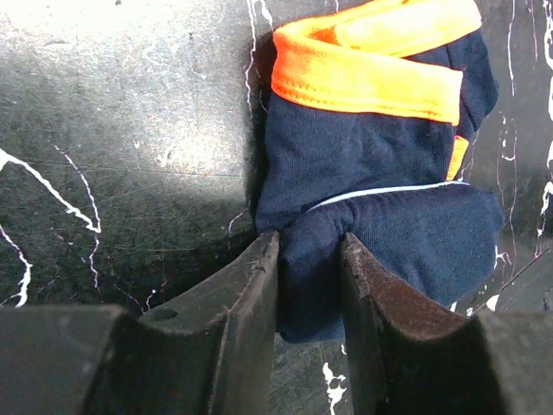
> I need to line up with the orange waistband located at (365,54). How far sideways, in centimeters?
It's 1.9 centimeters to the right.
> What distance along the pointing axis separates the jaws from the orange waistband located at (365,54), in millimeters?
The orange waistband located at (365,54): 33 millimeters.
